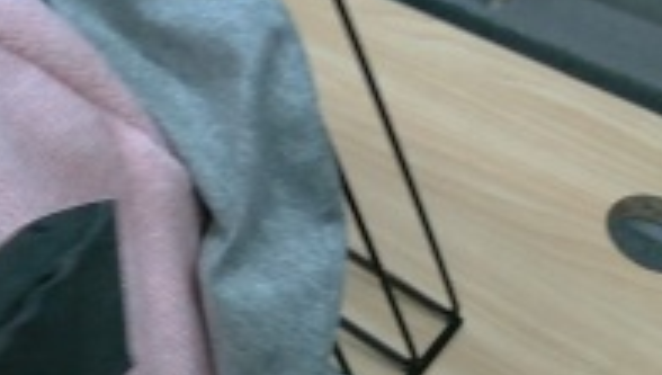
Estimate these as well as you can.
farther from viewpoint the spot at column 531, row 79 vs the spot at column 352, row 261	The spot at column 531, row 79
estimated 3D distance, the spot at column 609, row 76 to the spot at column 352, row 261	1178 millimetres
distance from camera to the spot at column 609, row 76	1367 millimetres
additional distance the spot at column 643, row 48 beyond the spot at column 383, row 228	1074 millimetres
